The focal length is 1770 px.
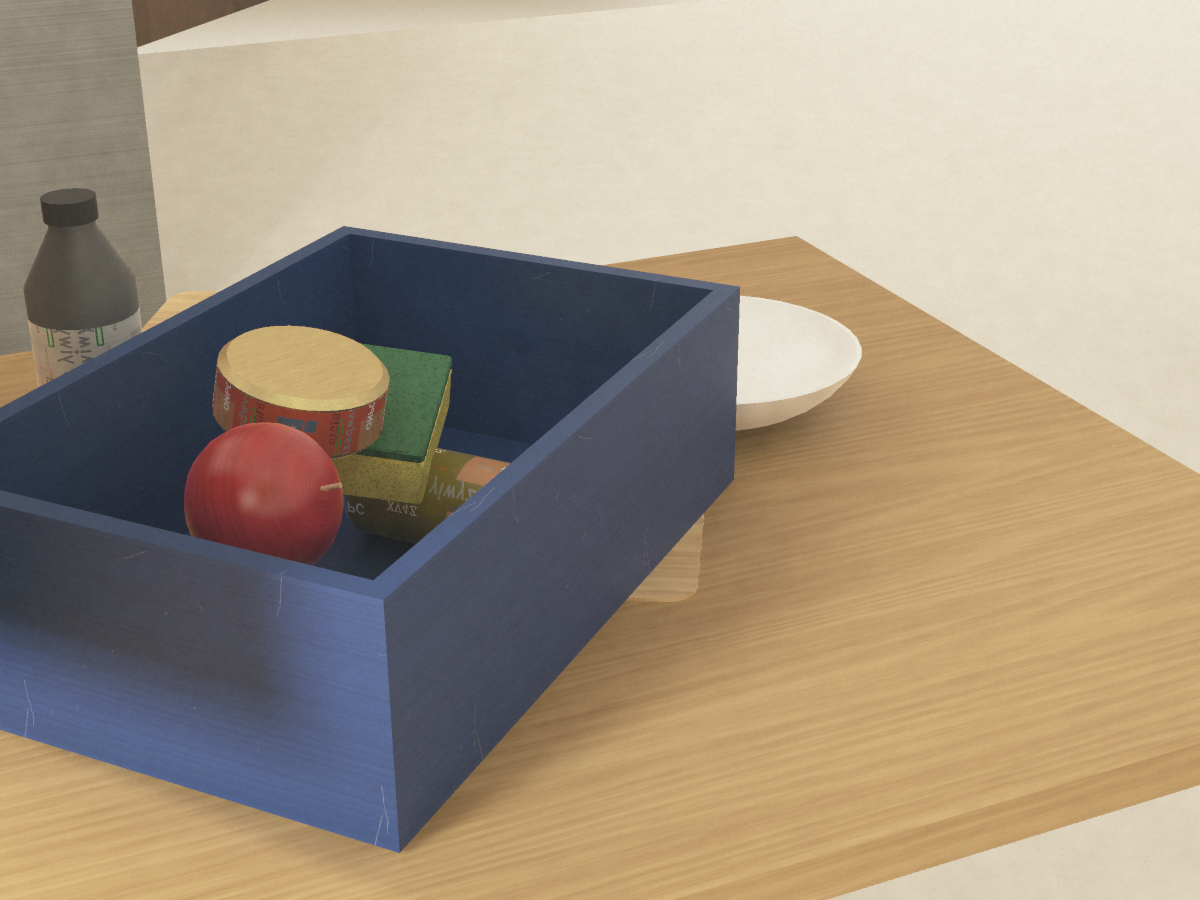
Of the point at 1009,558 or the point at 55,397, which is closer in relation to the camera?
the point at 55,397

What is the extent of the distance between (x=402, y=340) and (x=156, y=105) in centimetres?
397.7

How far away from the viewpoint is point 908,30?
5631mm

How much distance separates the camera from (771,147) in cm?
441.6

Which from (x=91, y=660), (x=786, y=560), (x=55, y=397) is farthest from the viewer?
(x=786, y=560)

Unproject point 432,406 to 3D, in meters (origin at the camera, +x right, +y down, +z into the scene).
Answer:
(-0.088, -0.023, 0.929)

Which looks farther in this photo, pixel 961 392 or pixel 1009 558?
pixel 961 392

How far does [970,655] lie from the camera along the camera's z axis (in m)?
0.866

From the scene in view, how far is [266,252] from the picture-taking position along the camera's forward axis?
3.709m

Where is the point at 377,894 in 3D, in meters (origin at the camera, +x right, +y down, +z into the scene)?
(-0.089, 0.177, 0.707)

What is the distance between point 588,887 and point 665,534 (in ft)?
0.900

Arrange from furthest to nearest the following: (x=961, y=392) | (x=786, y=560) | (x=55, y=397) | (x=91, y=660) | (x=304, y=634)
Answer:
(x=961, y=392) → (x=786, y=560) → (x=55, y=397) → (x=91, y=660) → (x=304, y=634)

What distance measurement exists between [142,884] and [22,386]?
0.544 meters

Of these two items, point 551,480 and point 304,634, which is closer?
point 304,634

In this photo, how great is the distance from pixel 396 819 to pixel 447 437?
398mm

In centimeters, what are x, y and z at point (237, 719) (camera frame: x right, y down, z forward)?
(-15.1, 11.2, 73.7)

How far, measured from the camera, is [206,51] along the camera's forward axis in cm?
539.9

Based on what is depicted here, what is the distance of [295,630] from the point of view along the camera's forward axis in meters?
0.702

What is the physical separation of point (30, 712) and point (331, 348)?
231 millimetres

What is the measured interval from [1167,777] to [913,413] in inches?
14.62

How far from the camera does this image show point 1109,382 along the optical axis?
3.072 meters

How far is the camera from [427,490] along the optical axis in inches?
36.44

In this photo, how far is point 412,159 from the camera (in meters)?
4.332
